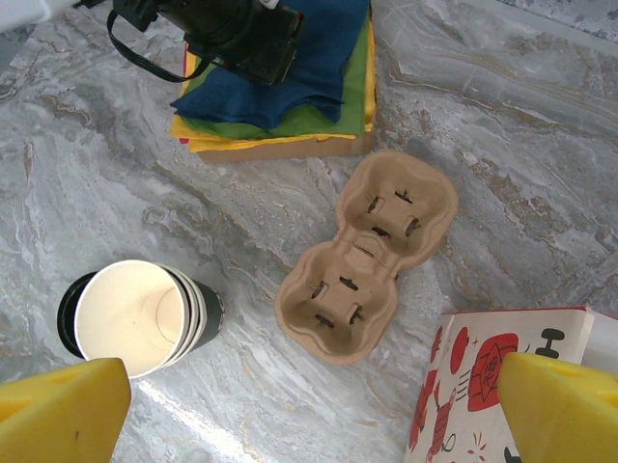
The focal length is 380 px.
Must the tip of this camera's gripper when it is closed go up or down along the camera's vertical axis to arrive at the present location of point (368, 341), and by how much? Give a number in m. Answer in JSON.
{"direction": "down", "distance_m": 0.065}

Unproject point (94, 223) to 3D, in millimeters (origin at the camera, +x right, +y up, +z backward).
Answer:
(-266, 11, -460)

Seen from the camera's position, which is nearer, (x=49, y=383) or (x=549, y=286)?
(x=49, y=383)

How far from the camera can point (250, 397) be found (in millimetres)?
402

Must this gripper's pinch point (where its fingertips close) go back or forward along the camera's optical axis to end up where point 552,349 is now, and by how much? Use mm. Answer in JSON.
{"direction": "forward", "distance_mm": 64}

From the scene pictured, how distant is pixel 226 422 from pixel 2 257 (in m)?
0.345

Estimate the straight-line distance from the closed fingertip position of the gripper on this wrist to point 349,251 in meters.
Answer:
0.274

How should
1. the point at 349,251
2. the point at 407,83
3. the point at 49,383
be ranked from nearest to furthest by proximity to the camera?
1. the point at 49,383
2. the point at 349,251
3. the point at 407,83

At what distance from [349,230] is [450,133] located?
0.183m

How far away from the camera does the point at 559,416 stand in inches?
2.87

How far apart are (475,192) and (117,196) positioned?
1.405 feet

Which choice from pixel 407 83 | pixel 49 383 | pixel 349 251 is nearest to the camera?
pixel 49 383

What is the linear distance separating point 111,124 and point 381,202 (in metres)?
0.361

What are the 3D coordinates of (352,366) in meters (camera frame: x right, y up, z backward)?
(0.045, -0.142, -0.399)

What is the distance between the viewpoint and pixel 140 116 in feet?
1.592

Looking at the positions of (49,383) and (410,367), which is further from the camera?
(410,367)

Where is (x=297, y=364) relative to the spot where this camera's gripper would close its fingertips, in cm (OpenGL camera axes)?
(-1.4, -10.7, -31.1)

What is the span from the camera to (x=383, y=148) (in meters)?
0.446

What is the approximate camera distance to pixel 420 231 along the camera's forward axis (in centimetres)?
37.4

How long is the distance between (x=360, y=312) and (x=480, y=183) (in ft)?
0.660

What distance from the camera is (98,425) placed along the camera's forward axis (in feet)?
0.269

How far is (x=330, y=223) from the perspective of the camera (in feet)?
1.421

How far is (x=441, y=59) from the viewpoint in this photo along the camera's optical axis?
0.463 m

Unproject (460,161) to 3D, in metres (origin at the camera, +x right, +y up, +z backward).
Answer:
(0.173, 0.081, -0.434)

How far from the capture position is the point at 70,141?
0.487 meters

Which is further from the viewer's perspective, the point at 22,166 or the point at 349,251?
the point at 22,166

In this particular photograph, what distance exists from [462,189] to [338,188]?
14.0 centimetres
